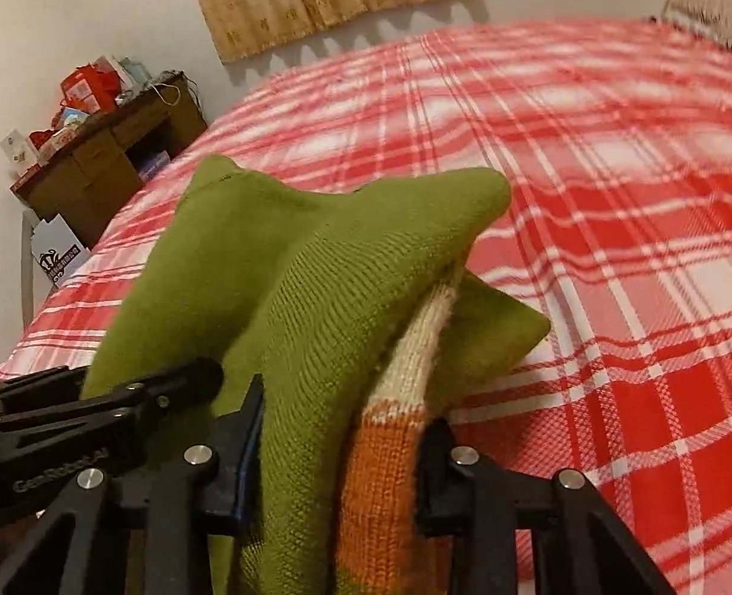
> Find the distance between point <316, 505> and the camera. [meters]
0.07
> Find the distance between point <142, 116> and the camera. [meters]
1.54
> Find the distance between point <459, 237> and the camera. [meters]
0.09
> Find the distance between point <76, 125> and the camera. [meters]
1.25
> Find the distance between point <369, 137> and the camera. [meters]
0.41
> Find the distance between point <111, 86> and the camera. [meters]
1.58
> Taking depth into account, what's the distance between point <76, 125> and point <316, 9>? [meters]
1.39
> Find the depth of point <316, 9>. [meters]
1.53
